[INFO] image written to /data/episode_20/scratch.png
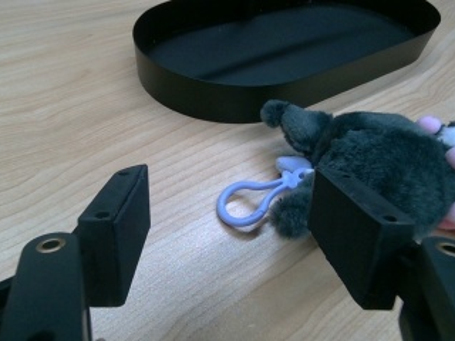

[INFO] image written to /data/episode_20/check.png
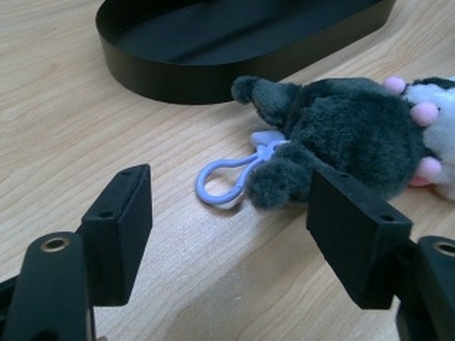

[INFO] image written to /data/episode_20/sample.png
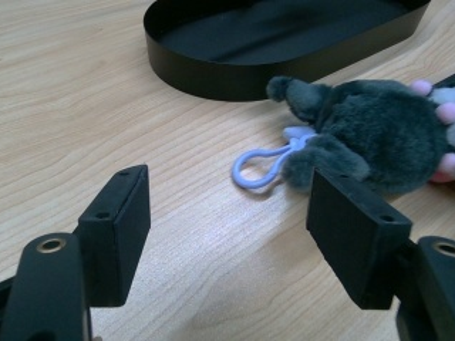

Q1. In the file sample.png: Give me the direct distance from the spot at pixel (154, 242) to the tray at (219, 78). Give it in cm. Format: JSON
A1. {"estimate_cm": 12.4}

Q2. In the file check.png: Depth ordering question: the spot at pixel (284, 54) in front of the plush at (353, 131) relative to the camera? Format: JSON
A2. {"estimate": false}

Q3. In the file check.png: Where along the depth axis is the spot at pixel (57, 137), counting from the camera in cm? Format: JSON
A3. {"estimate_cm": 18.5}

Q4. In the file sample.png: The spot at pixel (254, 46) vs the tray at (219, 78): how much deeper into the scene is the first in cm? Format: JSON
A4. {"estimate_cm": 6.1}

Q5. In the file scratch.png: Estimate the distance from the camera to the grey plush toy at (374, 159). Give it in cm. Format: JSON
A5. {"estimate_cm": 13.7}

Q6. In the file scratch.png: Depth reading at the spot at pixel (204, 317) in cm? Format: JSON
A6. {"estimate_cm": 12.9}

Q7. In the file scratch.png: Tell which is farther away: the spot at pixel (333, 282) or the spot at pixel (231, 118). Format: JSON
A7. {"estimate": "spot at pixel (231, 118)"}

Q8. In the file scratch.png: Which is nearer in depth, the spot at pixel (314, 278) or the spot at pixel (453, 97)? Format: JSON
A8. {"estimate": "spot at pixel (314, 278)"}

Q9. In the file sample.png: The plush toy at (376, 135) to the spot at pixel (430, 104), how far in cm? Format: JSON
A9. {"estimate_cm": 3.4}

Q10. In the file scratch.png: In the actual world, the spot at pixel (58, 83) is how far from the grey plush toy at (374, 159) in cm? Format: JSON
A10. {"estimate_cm": 22.3}

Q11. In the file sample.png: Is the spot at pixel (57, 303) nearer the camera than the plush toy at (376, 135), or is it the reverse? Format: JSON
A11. {"estimate": "spot at pixel (57, 303)"}

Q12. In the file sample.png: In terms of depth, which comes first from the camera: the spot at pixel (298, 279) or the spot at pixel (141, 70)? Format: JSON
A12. {"estimate": "spot at pixel (298, 279)"}

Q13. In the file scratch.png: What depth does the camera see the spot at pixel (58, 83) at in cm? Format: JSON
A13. {"estimate_cm": 22.9}

